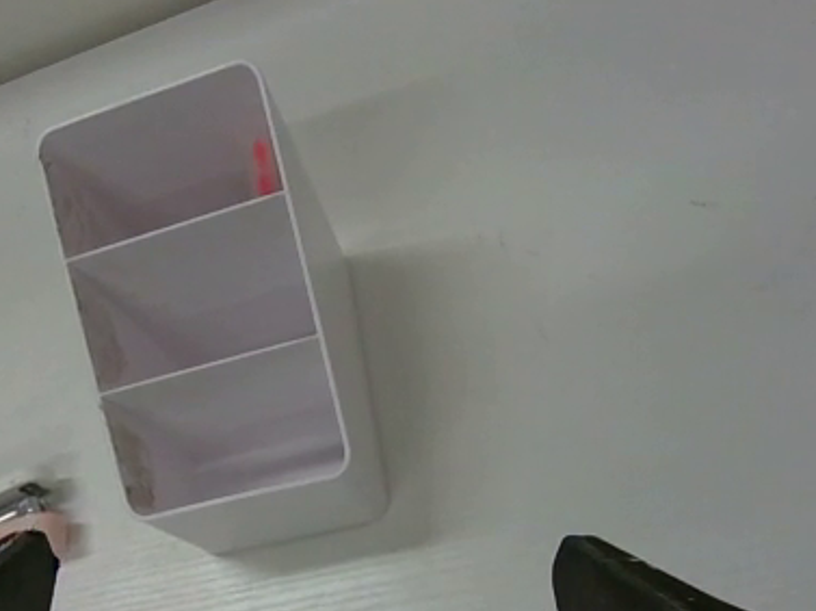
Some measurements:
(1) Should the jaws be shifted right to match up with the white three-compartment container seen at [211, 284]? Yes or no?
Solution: no
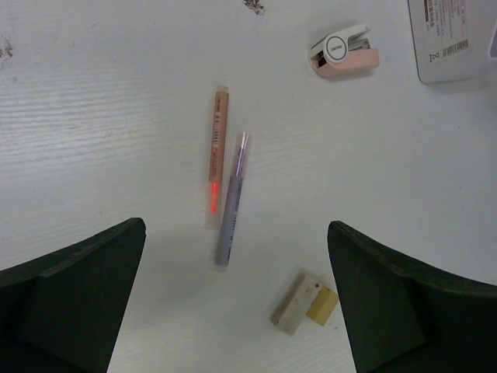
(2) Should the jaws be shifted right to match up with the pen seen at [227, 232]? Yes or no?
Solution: no
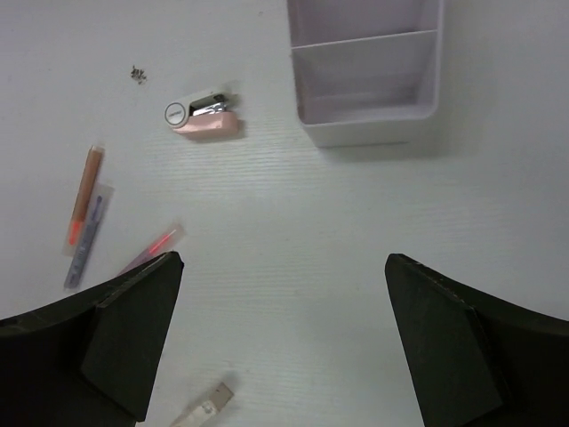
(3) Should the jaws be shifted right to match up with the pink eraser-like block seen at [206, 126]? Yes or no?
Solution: no
